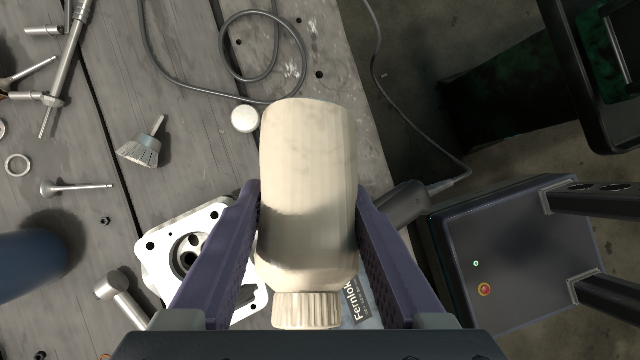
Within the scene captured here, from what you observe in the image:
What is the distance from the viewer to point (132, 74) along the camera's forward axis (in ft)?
1.09

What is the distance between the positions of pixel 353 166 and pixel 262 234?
0.06m

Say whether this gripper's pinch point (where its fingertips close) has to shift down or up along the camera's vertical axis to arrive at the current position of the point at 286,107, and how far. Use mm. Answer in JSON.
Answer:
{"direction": "up", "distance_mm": 50}

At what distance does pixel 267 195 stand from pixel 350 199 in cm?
4.3

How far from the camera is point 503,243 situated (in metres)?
0.95

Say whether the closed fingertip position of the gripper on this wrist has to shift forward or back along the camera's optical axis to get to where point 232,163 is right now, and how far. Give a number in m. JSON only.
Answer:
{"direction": "forward", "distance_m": 0.174}

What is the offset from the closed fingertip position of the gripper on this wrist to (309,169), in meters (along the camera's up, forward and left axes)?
(0.014, -0.035, -0.004)

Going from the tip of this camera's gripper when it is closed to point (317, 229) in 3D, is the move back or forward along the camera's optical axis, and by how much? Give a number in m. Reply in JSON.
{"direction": "back", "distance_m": 0.046}

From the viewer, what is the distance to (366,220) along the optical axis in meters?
0.12

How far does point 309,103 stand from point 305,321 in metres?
0.11

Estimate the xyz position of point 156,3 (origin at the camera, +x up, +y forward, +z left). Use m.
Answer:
(0.226, 0.335, 0.209)

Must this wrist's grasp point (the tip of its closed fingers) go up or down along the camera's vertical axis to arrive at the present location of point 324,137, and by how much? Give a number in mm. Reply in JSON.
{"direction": "up", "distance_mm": 32}

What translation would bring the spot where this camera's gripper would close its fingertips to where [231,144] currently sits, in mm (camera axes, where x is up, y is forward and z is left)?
(55, 174, 106)

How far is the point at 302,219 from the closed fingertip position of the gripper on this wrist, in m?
0.05

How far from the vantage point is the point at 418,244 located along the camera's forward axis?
119.3 centimetres

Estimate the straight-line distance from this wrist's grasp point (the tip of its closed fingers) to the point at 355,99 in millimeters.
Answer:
231

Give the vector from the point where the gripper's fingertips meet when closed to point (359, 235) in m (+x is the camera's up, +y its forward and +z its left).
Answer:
(-0.019, -0.037, -0.029)

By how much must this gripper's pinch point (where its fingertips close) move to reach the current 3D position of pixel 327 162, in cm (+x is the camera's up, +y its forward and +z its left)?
(1.8, -3.0, -1.3)

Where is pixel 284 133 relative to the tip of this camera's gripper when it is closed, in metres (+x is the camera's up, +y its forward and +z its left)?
(0.034, -0.026, 0.010)

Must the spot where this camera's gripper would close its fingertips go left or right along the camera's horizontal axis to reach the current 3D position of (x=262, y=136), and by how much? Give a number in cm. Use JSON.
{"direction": "left", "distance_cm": 2.4}
